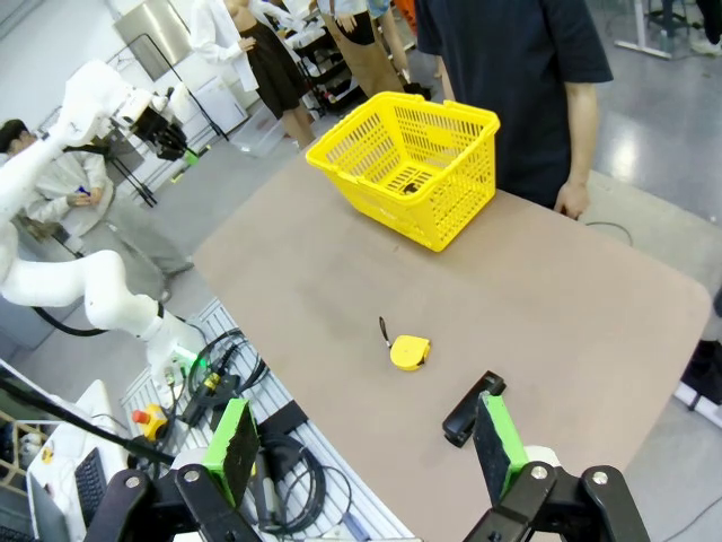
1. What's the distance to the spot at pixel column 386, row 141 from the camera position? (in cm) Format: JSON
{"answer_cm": 94.2}
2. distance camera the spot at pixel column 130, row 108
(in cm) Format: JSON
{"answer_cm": 66.3}
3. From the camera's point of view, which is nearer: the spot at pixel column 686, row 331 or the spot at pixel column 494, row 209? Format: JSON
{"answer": "spot at pixel column 686, row 331"}
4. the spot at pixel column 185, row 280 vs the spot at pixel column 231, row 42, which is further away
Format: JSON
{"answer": "spot at pixel column 185, row 280"}
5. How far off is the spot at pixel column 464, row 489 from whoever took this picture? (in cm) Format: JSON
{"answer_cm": 51.9}
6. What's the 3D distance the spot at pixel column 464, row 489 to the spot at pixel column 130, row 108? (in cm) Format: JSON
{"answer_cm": 88.6}
